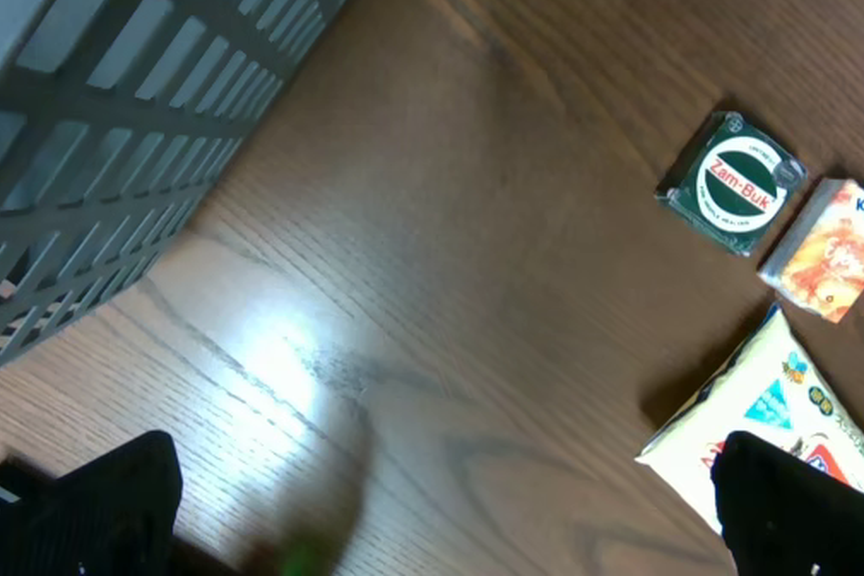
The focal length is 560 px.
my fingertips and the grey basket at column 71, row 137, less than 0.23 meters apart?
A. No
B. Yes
B
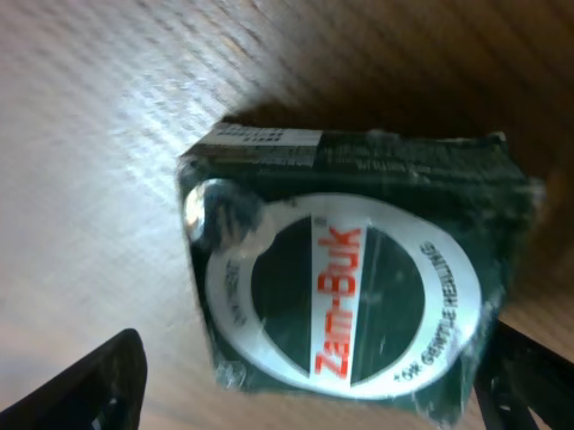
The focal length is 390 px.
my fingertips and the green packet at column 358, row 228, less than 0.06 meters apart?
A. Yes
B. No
A
